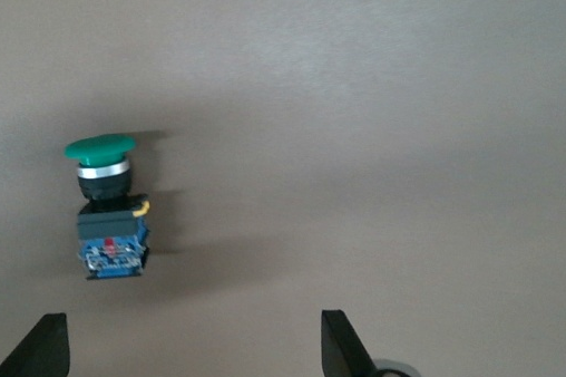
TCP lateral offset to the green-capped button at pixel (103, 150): 2.3 inches to the left.
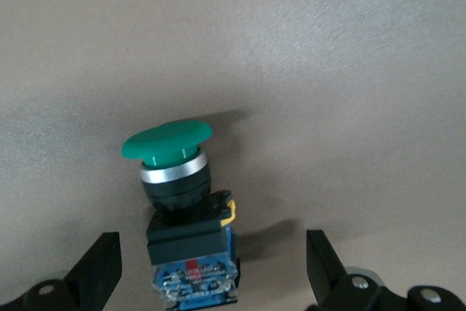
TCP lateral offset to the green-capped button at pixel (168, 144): 0.7 inches to the left.
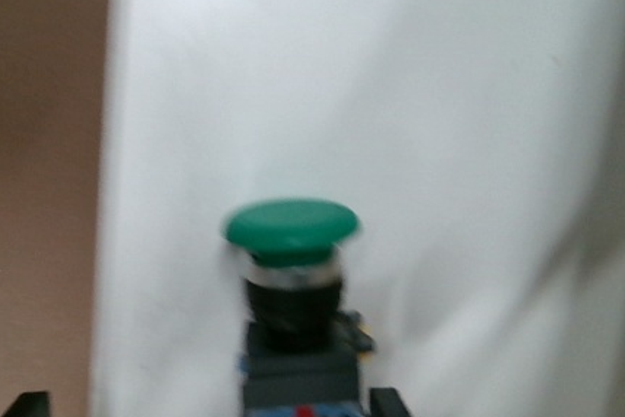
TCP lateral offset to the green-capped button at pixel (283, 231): 0.9 inches to the right.
